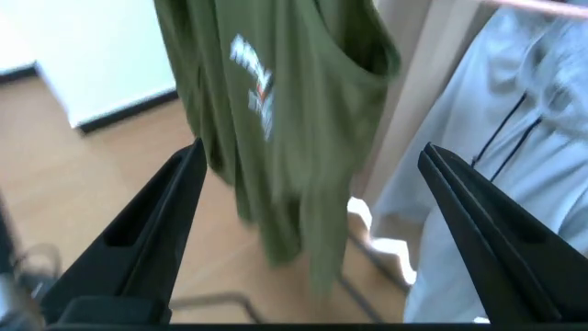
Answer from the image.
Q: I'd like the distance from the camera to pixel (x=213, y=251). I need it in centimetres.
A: 119.1 centimetres.
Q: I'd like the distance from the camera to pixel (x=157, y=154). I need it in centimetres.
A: 154.2 centimetres.
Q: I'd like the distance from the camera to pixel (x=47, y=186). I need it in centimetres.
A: 141.3 centimetres.
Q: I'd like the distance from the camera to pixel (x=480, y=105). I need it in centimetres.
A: 40.4 centimetres.
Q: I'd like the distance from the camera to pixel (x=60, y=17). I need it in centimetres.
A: 131.4 centimetres.
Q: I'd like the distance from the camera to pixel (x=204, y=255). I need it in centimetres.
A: 118.0 centimetres.
